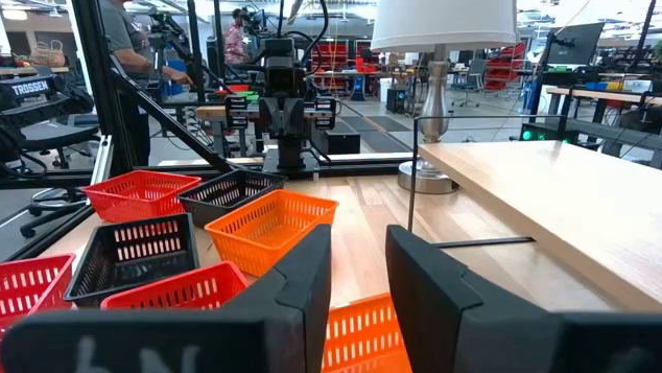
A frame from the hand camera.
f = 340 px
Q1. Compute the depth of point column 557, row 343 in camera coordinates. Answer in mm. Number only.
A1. 37

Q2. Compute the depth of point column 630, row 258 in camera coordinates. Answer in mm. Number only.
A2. 184

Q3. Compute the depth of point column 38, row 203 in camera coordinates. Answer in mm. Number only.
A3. 2421

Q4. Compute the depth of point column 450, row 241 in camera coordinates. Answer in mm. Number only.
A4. 492

